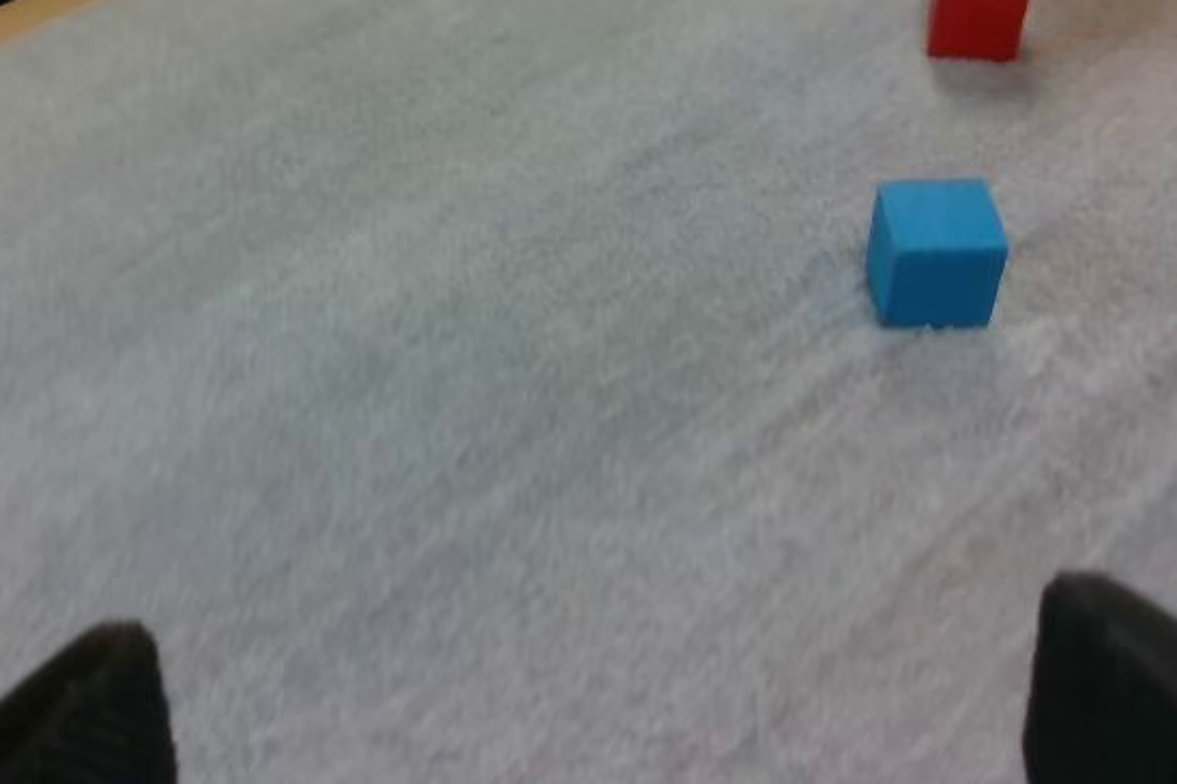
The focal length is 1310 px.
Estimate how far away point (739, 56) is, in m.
0.618
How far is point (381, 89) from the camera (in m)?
0.610
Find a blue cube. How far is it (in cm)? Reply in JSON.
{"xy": [941, 245], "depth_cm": 45.9}
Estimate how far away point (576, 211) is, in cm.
54.0
